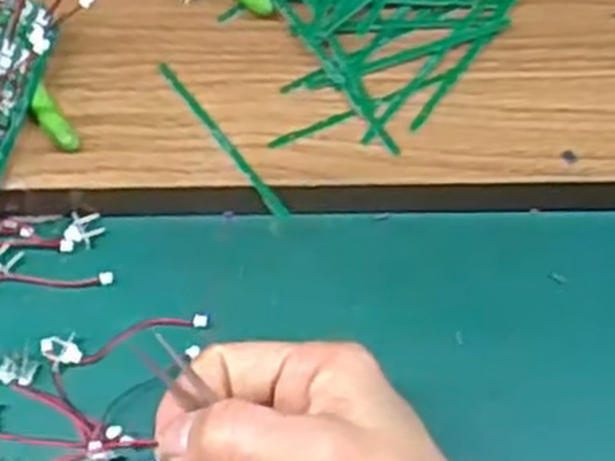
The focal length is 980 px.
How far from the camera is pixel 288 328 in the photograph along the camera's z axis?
393mm

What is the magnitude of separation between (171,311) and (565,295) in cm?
15.8

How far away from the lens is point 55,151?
0.395m

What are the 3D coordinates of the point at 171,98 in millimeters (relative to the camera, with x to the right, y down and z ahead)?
(-55, -53, 405)

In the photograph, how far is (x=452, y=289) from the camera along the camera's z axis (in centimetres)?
39.3

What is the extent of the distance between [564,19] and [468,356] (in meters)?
0.147

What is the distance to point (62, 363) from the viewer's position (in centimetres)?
38.2

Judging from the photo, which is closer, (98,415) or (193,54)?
(98,415)

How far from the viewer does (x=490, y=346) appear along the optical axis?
38.5 centimetres

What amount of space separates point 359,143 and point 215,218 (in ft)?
0.224

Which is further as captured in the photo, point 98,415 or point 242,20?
point 242,20

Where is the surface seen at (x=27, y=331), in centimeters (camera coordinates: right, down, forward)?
(-11.0, 4.0, 38.8)

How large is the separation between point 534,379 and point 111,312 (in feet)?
0.553

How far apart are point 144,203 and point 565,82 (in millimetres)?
180

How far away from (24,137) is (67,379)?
98 mm

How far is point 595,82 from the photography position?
0.405 m

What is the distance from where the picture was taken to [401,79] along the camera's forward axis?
1.328 ft

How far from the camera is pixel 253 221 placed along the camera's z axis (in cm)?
41.0

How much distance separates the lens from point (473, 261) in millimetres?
396

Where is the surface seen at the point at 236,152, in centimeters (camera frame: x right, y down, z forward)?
(-2.8, -3.0, 39.3)
